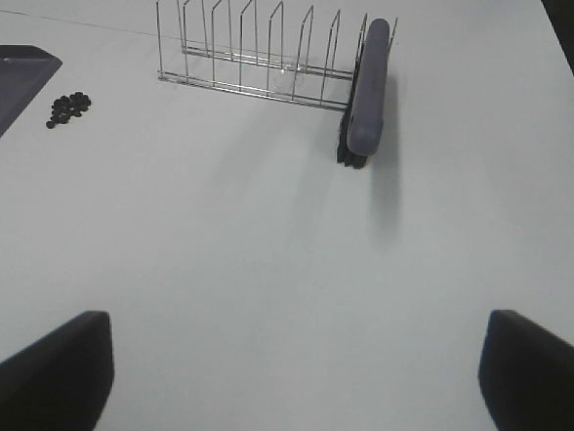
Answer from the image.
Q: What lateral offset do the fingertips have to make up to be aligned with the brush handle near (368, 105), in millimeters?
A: right by 65 millimeters
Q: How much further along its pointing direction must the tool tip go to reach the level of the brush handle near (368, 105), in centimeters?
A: 31.3 centimeters
